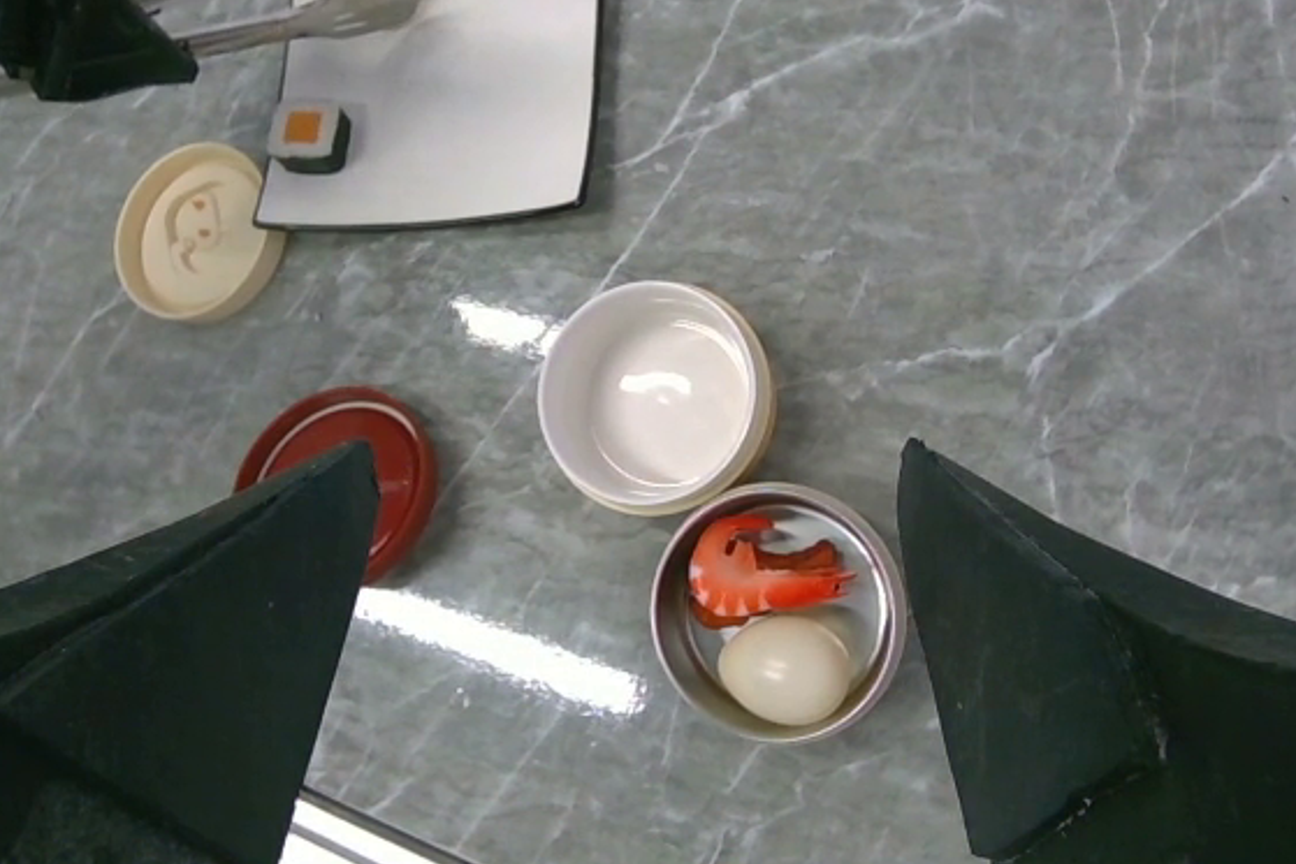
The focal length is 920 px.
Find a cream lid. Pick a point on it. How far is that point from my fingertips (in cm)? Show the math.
Where the fingertips would meet: pixel (631, 464), depth ≈ 14.9 cm
Cream lid: pixel (195, 232), depth ≈ 59.0 cm
Ahead = object depth − fingertip depth = 59.0 − 14.9 = 44.1 cm
Right of the fingertips ≈ -29.9 cm
Down from the fingertips ≈ -9.5 cm
Straight-line distance = √(ahead² + right² + down²) = √(44.1² + (-29.9)² + (-9.5)²) = 54.1 cm
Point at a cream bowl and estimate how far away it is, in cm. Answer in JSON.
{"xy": [652, 394], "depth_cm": 48.2}
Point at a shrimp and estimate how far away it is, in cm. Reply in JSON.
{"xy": [752, 566], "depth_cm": 42.2}
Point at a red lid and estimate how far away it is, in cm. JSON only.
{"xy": [397, 459], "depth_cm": 50.8}
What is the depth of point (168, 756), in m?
0.089
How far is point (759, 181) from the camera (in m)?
0.505
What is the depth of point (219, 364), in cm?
57.2
